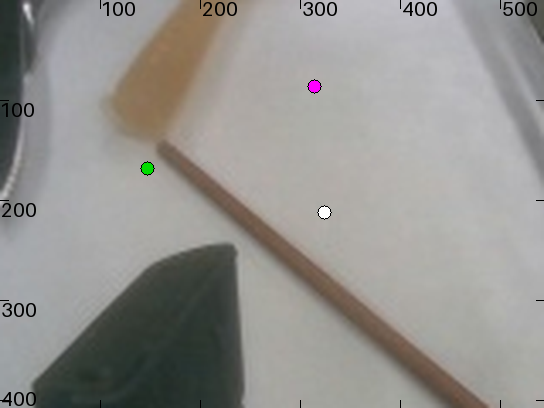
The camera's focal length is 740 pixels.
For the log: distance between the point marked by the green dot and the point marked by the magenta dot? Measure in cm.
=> Approx. 6.0cm.
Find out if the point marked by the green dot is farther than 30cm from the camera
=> No.
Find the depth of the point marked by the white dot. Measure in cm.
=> Approx. 22.6cm.
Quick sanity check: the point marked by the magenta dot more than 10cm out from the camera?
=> Yes.
